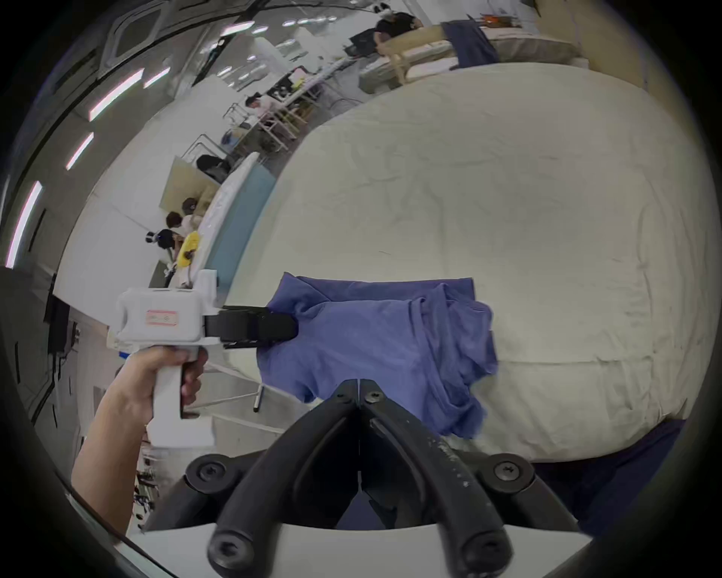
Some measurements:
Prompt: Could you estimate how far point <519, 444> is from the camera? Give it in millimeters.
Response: Depth: 150 millimetres.

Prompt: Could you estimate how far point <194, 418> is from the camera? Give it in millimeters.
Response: Depth: 166 millimetres.

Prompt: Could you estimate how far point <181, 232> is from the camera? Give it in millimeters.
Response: Depth: 2820 millimetres.

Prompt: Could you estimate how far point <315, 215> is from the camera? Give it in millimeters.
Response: Depth: 517 millimetres.

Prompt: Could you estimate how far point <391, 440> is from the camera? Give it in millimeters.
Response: Depth: 62 millimetres.

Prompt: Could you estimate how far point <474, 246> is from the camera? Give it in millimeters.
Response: Depth: 267 millimetres.

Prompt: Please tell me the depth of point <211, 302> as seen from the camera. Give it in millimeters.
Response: Somewhere near 205 millimetres.

